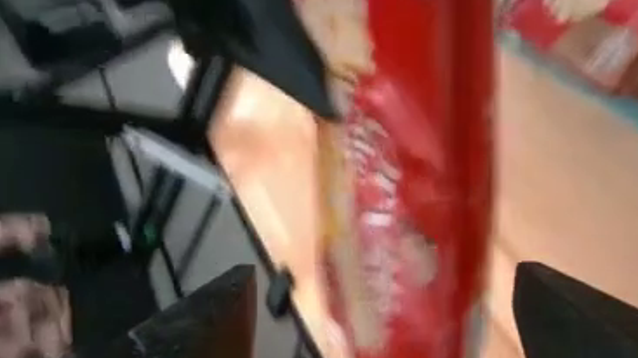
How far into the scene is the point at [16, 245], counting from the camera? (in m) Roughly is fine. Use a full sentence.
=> The depth of the point at [16, 245] is 2.69 m.
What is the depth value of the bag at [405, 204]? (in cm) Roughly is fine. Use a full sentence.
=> Looking through the camera, the bag at [405, 204] is about 14 cm away.
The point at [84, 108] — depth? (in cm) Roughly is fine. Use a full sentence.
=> From where the picture was taken, the point at [84, 108] is about 66 cm away.
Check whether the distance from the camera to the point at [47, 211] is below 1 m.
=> nope
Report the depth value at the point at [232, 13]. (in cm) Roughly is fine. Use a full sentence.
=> From where the picture was taken, the point at [232, 13] is about 18 cm away.
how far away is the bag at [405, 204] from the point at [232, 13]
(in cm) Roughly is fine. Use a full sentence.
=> As the crow flies, the point at [232, 13] to the bag at [405, 204] is 9 cm.
